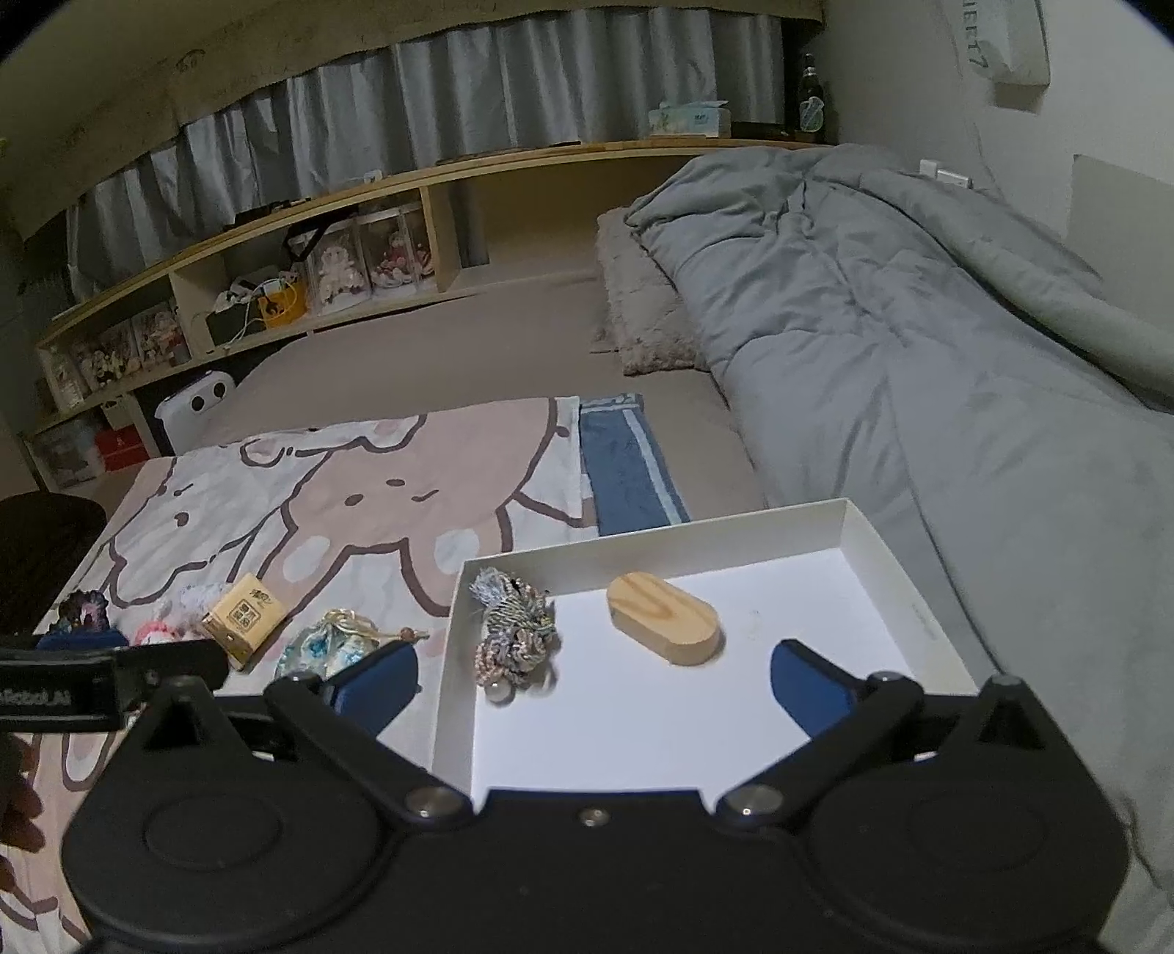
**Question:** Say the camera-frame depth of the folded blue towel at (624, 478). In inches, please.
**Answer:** The distance from the camera to the folded blue towel at (624, 478) is 21.5 inches.

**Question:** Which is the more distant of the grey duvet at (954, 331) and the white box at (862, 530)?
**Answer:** Of the grey duvet at (954, 331) and the white box at (862, 530), the camera is farther from the grey duvet.

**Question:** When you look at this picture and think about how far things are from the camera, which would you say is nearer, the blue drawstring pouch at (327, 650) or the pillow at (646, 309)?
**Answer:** For the blue drawstring pouch at (327, 650) versus the pillow at (646, 309), closer to the camera is the blue drawstring pouch.

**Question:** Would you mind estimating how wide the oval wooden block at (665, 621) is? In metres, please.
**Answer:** From the image, the width of the oval wooden block at (665, 621) is estimated at 0.049 metres.

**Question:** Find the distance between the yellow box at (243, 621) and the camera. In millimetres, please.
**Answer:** From the viewpoint of this photo, the yellow box at (243, 621) is 390 millimetres away.

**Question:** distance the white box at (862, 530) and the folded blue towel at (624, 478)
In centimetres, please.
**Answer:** The vector from the white box at (862, 530) to the folded blue towel at (624, 478) has a length of 24.3 centimetres.

